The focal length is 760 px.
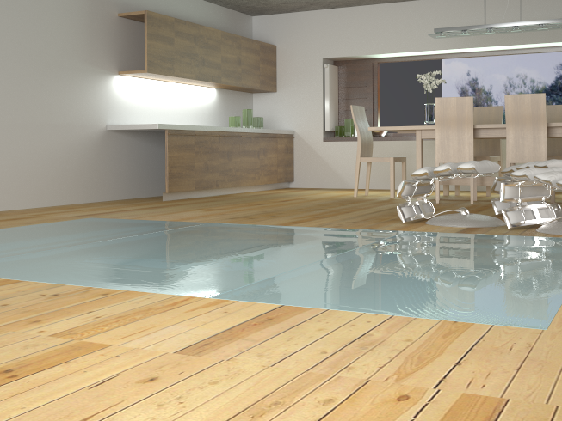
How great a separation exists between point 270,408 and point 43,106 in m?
6.11

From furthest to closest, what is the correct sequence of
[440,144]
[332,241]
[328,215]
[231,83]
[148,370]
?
[231,83]
[440,144]
[328,215]
[332,241]
[148,370]

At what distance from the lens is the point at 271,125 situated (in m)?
10.7

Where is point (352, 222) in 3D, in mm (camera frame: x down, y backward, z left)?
(85, -5417, -503)

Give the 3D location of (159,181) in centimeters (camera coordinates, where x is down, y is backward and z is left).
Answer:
(-34, -882, 141)

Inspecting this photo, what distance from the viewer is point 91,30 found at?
7.63 metres

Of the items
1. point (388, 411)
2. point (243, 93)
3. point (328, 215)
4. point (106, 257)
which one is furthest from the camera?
point (243, 93)

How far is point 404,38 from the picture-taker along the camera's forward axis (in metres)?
9.81

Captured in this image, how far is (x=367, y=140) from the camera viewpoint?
8526mm

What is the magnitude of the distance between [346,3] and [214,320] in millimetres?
8209

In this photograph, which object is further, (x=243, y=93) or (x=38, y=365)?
(x=243, y=93)

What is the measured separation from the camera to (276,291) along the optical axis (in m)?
2.79

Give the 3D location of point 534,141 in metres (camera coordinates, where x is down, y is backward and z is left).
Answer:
(-0.63, -6.96, -2.31)

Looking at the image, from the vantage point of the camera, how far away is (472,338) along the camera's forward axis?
210cm

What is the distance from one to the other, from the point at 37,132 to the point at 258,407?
601 cm

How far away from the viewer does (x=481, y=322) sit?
2288 millimetres

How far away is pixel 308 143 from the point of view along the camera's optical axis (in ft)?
34.5

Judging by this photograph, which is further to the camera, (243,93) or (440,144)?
(243,93)

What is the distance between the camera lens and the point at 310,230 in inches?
193

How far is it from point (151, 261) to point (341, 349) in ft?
5.73

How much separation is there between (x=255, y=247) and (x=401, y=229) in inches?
50.1

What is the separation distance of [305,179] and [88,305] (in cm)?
810

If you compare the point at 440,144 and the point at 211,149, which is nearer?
the point at 440,144
